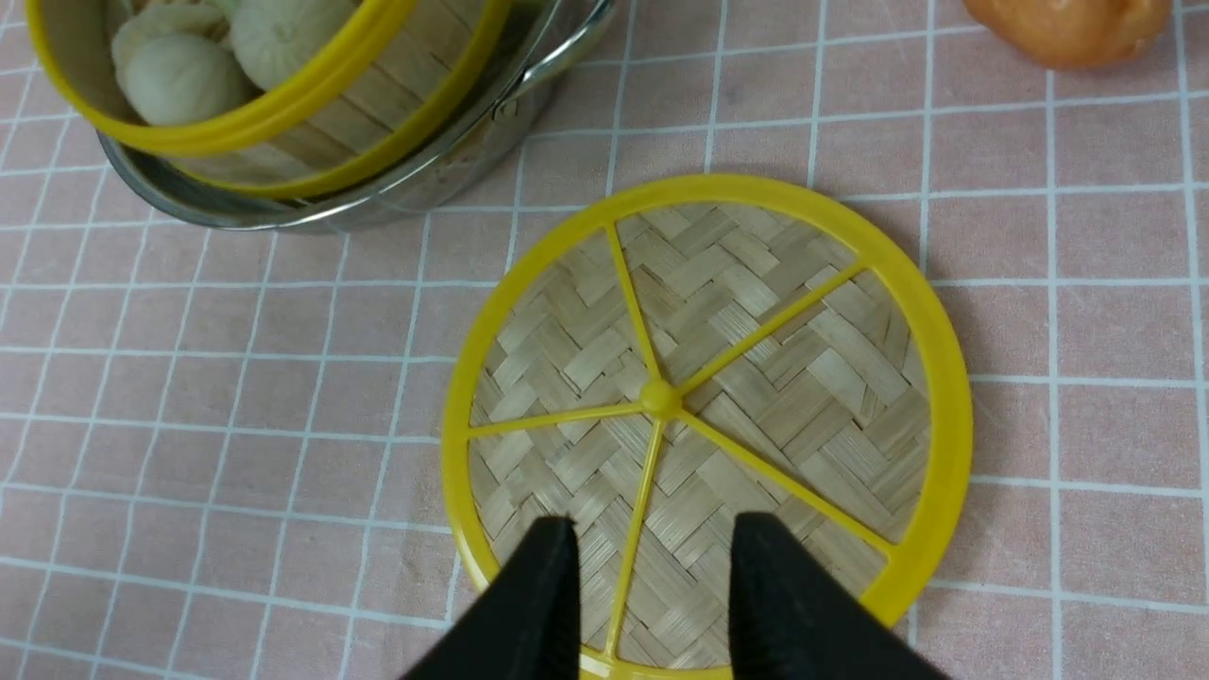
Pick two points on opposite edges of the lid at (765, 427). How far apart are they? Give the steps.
Real size ≈ 22.4 cm
Edges: (443, 427), (973, 427)
Size in the image = 973 − 443 = 530 px
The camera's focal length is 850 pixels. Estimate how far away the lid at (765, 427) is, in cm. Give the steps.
Distance from the camera = focal length × real size / size in the image = 850 × 22.4 / 530 = 35.9 cm
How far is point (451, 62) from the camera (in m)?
0.36
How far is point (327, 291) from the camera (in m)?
0.45
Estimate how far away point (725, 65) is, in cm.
41.2
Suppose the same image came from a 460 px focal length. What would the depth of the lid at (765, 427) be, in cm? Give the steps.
Distance from the camera = focal length × real size / size in the image = 460 × 22.4 / 530 = 19.4 cm
